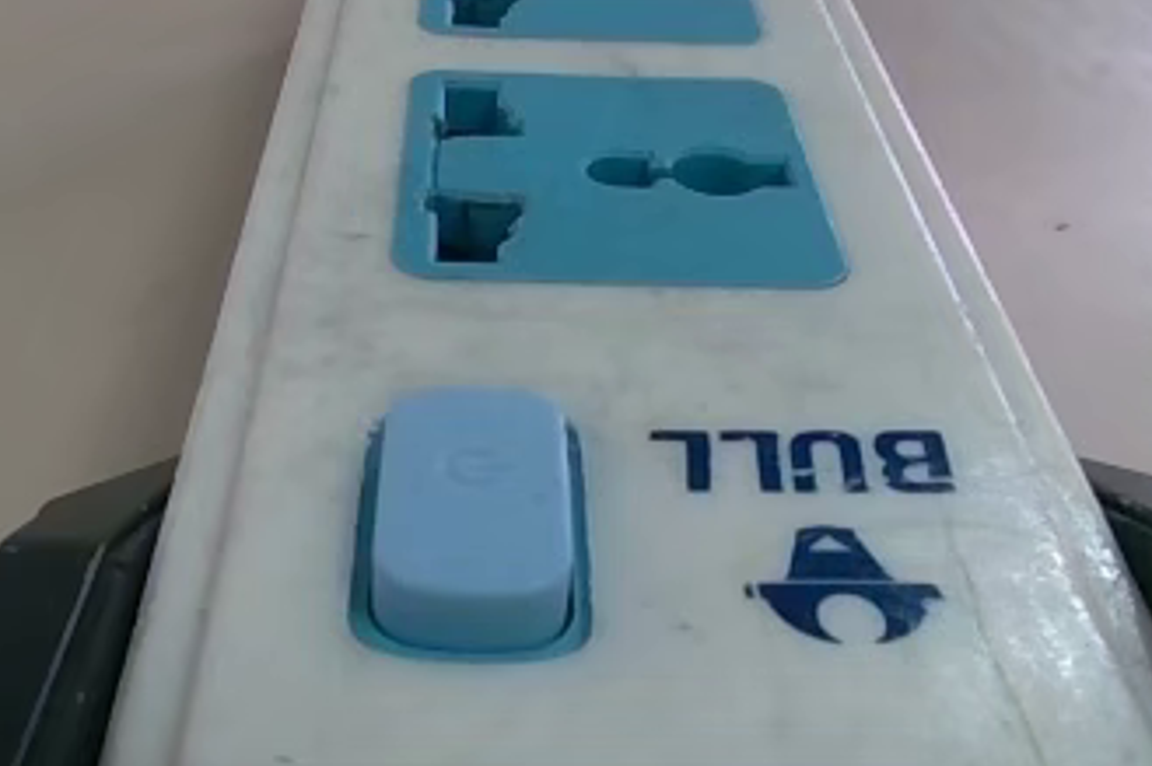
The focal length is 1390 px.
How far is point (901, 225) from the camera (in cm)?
10.5
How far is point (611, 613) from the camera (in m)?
0.074
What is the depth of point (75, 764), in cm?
6.6
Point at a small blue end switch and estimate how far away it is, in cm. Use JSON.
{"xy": [474, 533], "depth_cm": 7.3}
